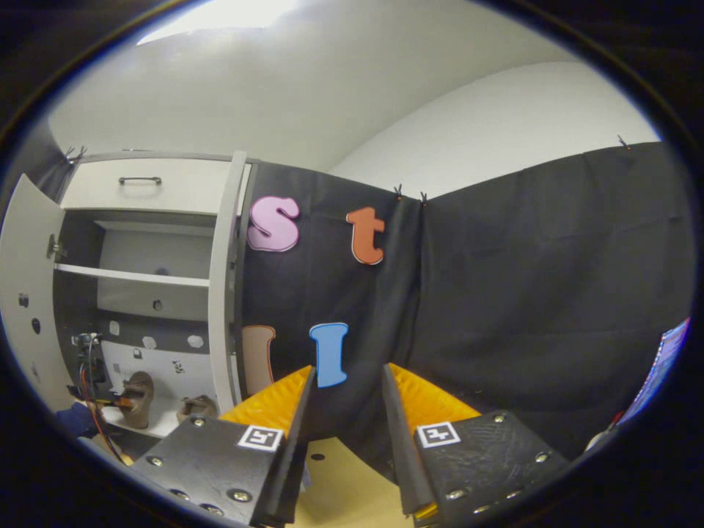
**Question:** What is the distance between the camera and the point at column 383, row 247?
**Answer:** ~970 mm.

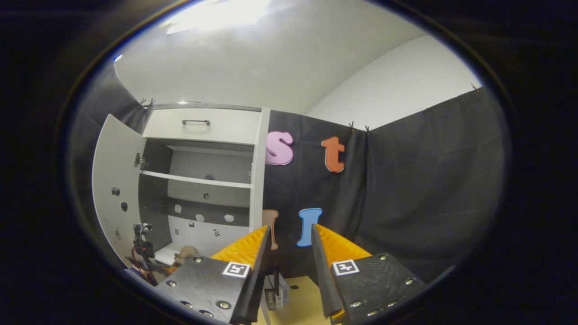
**Question:** What is the distance between the camera and the point at column 366, row 242?
**Answer:** ~743 mm.

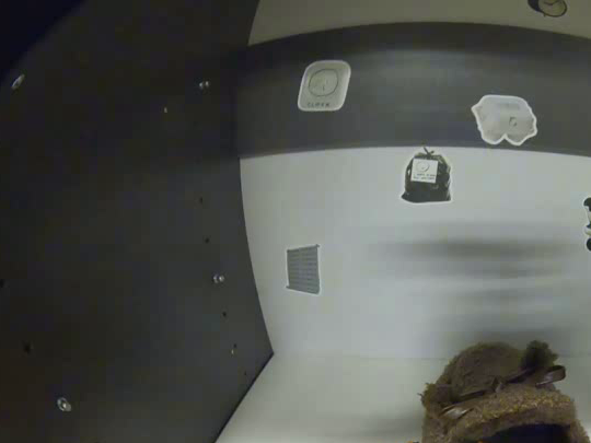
**Question:** What is the distance between the camera and the point at column 278, row 431?
**Answer:** ~208 mm.

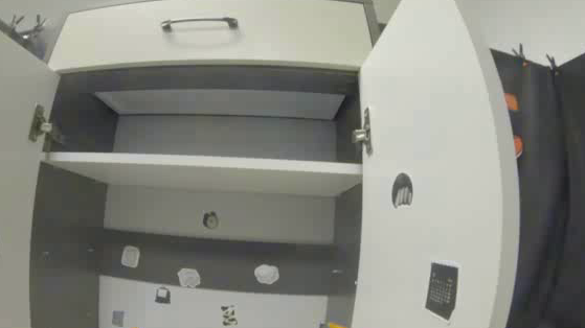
**Question:** What is the distance between the camera and the point at column 86, row 60?
**Answer:** ~421 mm.

